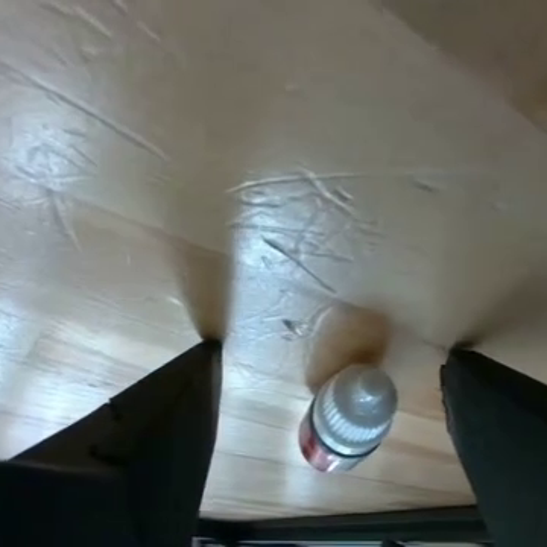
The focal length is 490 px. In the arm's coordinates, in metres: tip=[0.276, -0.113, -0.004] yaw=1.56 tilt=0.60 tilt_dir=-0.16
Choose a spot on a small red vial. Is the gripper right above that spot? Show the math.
Small red vial: at (342, 426)
Where the gripper would land: (335, 364)
Offset right in the picture ~ 0.002 m
Offset up in the picture ~ -0.007 m
Picture right, in the arm's axes = (cos(yaw), sin(yaw)) = (cos(1.56), sin(1.56)) = (0.011, 1.000)
Picture up, in the arm's axes = (-sin(yaw), cos(yaw)) = (-1.000, 0.011)
Move = offset right * picture right + offset up * picture up = 0.002 * (0.011, 1.000) + (-0.007) * (-1.000, 0.011) = (0.007, 0.002) m
New position = tip + move = (0.276, -0.113) + (0.007, 0.002) = (0.283, -0.111) m
Length of the move = sqrt(0.007**2 + 0.002**2) = 0.007 m
Lined up (within 0.02 m)? 0.007 < 0.02, so yes
